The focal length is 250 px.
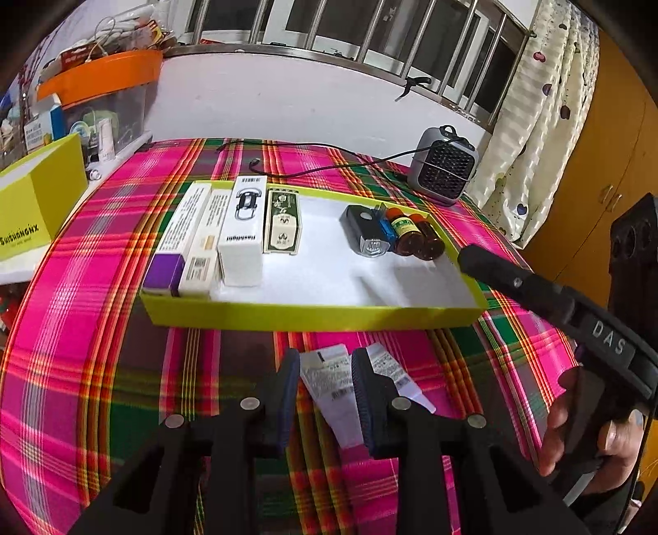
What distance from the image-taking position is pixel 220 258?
0.530 feet

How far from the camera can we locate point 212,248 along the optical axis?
0.161m

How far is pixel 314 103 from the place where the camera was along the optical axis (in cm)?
52.2

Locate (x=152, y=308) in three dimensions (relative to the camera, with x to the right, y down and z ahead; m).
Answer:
(-0.110, 0.013, 0.133)

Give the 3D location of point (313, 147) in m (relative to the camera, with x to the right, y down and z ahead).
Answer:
(-0.024, -0.290, 0.458)

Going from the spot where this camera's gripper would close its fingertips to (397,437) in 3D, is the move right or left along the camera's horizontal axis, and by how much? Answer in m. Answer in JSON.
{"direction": "right", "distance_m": 0.023}

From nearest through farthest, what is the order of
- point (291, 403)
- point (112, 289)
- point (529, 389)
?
point (291, 403), point (112, 289), point (529, 389)

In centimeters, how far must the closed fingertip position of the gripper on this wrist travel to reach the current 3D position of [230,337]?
7.2

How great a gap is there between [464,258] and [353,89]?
2.088 ft

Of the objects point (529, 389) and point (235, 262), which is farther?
point (529, 389)

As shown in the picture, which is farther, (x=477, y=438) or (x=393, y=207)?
(x=393, y=207)

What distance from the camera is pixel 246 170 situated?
328 mm

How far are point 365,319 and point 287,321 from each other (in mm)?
54

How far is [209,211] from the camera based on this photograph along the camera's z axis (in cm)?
18.7

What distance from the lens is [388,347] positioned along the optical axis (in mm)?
187

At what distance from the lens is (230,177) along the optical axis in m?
0.298

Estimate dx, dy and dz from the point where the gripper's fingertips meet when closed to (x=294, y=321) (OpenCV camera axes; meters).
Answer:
(-0.021, -0.013, 0.034)

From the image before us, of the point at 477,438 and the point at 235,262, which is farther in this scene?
the point at 235,262

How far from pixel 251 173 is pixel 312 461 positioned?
34.4cm

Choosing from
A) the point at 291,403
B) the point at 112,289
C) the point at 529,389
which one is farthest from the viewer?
the point at 529,389

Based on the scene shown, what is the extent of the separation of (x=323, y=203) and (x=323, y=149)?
0.277 m

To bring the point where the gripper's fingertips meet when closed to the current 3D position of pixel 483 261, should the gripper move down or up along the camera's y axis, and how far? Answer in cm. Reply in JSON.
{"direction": "up", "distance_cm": 5.0}

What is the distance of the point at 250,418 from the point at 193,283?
100 mm

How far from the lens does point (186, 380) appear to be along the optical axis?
0.133 meters

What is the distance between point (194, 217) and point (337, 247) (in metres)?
0.137

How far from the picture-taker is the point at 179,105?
0.418 metres

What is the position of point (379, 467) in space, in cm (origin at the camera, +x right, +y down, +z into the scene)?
(3.3, 11.0, 12.5)
